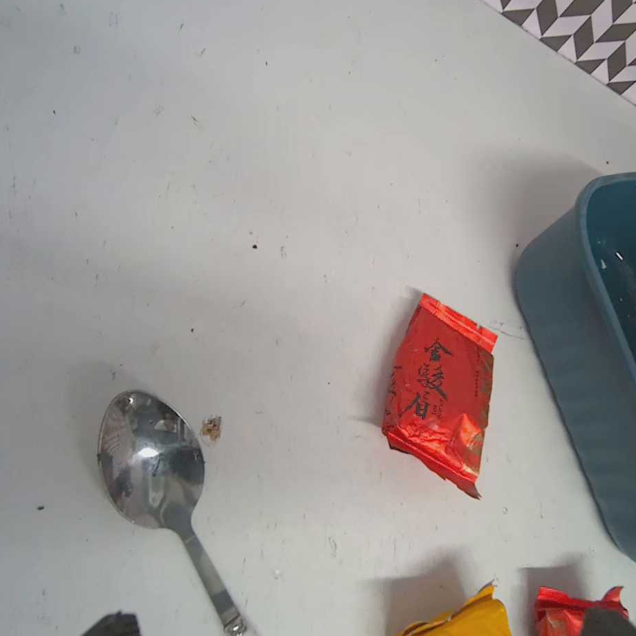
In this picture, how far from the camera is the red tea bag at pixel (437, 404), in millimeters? 233 millimeters.
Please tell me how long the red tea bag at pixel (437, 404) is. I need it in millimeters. 85 millimeters.
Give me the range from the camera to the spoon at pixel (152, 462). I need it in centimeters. 17.2 centimeters.
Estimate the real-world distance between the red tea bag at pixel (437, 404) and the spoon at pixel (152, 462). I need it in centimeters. 13.7 centimeters.
